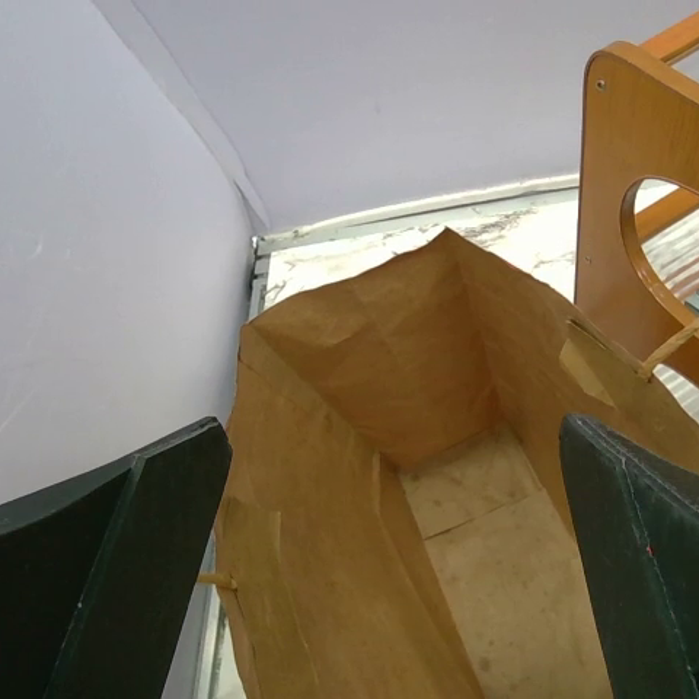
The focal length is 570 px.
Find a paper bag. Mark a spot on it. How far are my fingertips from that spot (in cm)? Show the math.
Where the fingertips would meet: at (392, 428), depth ≈ 14.9 cm
Paper bag: at (377, 370), depth ≈ 35.7 cm
Forward = object depth − fingertip depth = 35.7 − 14.9 = 20.8 cm
Right of the fingertips ≈ -1.9 cm
Down from the fingertips ≈ -1.0 cm
Straight-line distance = √(forward² + right² + down²) = √(20.8² + (-1.9)² + (-1.0)²) = 20.9 cm
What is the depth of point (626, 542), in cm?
10.3
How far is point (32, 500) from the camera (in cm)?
9.1
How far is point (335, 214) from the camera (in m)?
0.701
